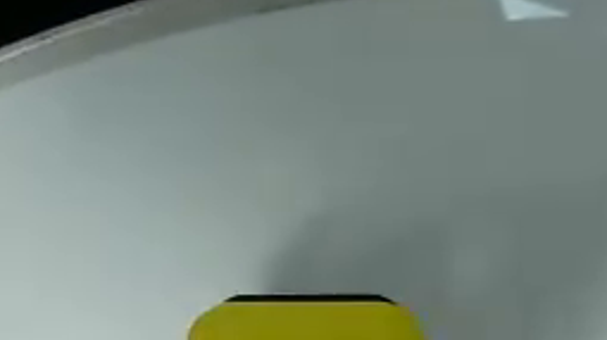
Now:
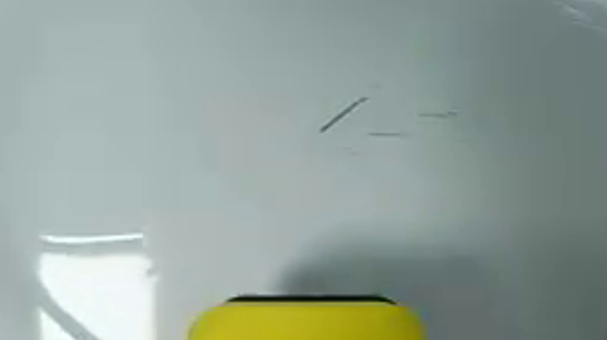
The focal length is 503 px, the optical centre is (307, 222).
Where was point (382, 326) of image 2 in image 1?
moved
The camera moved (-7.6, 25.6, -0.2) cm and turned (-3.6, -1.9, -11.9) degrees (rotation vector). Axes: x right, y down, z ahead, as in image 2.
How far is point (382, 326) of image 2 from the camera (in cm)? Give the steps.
Match in image 1: it moved, so can't triangulate
Depth ≈ 9.3 cm
